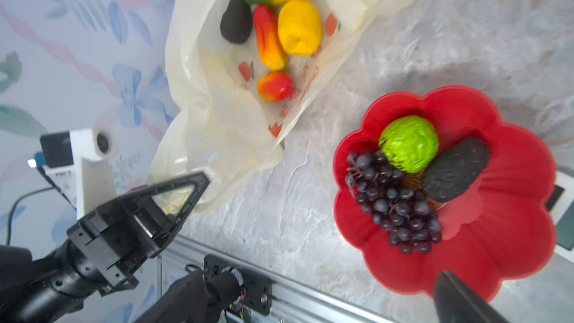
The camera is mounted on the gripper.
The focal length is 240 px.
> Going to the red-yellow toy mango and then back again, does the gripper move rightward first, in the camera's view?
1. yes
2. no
2
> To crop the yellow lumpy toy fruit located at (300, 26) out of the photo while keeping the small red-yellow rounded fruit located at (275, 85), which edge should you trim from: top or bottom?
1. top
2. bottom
1
